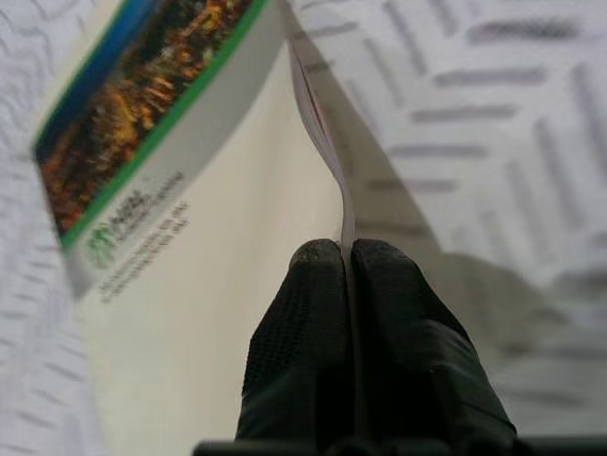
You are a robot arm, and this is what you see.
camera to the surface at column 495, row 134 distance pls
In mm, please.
125 mm

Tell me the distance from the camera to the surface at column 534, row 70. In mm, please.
121 mm

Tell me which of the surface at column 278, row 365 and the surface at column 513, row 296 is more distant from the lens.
The surface at column 513, row 296

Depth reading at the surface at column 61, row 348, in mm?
227 mm

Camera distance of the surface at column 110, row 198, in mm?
212 mm

